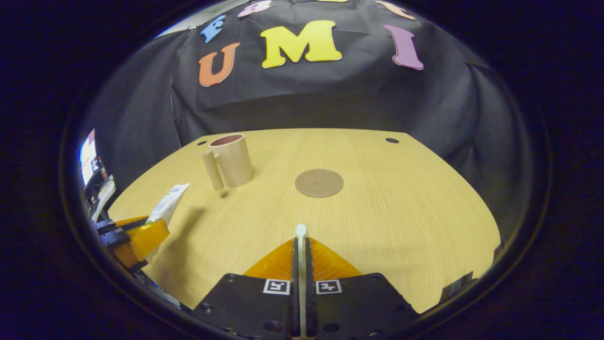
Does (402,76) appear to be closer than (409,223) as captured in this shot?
No

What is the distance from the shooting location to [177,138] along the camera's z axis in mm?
763

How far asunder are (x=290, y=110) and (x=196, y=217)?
24.08 inches

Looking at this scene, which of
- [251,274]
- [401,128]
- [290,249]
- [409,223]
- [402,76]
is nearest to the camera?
[251,274]

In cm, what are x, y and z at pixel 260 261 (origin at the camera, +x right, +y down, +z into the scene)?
(-3.4, 7.6, 9.5)

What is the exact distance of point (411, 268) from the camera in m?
0.113

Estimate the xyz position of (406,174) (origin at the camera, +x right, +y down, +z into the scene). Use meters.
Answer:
(0.234, 0.002, 0.294)

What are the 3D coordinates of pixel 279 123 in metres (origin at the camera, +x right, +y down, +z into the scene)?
(-0.120, -0.275, 0.692)

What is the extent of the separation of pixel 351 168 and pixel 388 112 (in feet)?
1.441

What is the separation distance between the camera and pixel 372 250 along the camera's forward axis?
15.3 cm

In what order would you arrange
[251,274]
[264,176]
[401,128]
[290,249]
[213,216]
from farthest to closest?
[401,128], [264,176], [213,216], [290,249], [251,274]

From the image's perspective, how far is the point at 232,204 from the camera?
244mm

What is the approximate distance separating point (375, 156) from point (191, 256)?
0.476 meters

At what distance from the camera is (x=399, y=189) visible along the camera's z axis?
0.254 m

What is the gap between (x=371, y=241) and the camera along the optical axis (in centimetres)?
16.6

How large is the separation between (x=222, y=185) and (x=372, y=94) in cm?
64.3

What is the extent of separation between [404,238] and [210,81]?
1.084 m

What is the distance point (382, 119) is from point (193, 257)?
778 millimetres

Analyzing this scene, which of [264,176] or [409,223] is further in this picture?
[264,176]

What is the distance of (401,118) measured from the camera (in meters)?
0.535

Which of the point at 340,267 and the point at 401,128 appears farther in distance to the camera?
the point at 401,128

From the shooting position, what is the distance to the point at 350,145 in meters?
0.464

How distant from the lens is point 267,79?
55.9 cm
